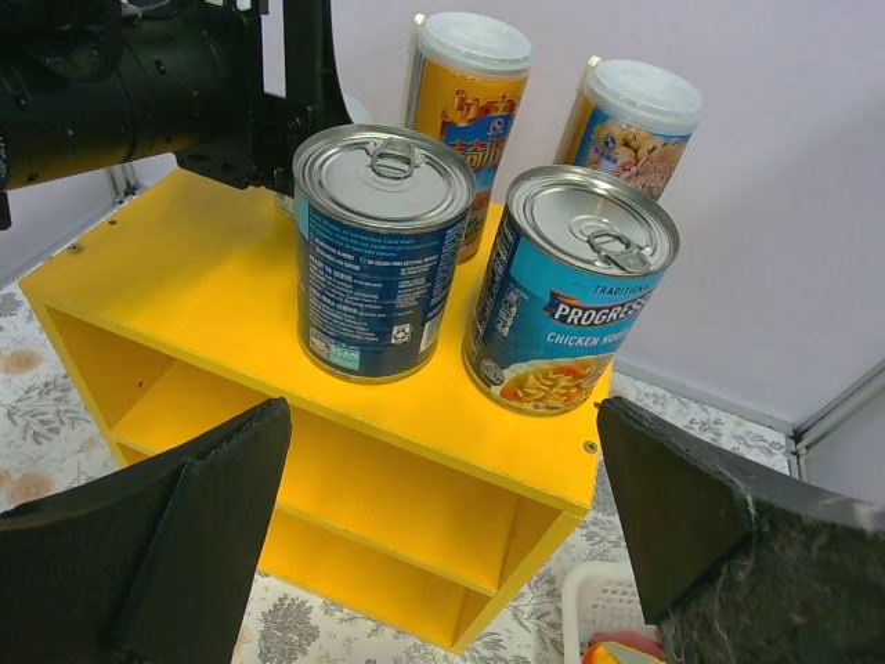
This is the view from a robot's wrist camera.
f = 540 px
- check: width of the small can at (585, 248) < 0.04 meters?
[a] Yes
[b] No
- [b] No
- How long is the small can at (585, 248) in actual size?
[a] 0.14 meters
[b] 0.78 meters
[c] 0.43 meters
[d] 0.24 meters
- [a] 0.14 meters
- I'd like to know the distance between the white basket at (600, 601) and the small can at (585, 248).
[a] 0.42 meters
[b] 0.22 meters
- [a] 0.42 meters
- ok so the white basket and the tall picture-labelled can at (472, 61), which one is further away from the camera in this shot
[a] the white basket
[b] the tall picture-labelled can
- [a] the white basket
